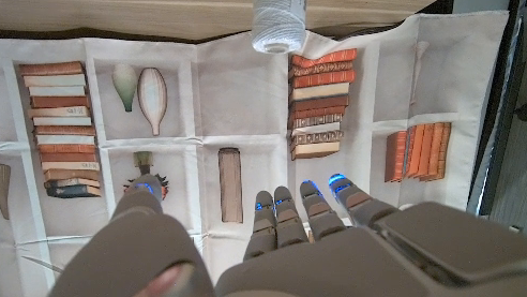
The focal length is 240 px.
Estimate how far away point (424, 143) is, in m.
0.551
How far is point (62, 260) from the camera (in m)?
0.561
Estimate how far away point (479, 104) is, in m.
0.517
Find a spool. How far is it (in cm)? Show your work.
Position in the image: (281, 13)
Opposite edges: (253, 16), (305, 16)
Size in the image = 305 - 253 = 52 px
Physical size ≈ 4.7 cm
Distance = focal length × physical size / size in the image = 240 × 4.7 / 52 = 21.7 cm
